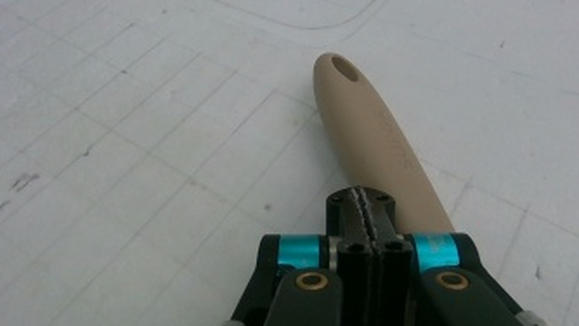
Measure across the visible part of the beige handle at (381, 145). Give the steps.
Actual size ≈ 1.9 cm
Endpoints: (344, 167), (403, 134)
Size in the image = sqrt((403 - 344)^2 + (167 - 134)^2) = 68 px
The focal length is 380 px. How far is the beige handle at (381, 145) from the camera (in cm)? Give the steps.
Depth = focal length * actual size / size in the image = 380 * 1.9 / 68 = 10.6 cm
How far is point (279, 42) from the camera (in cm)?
15.7
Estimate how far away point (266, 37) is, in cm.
15.9
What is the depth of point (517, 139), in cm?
13.0
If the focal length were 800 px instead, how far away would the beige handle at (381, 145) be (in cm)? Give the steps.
Depth = focal length * actual size / size in the image = 800 * 1.9 / 68 = 22.4 cm
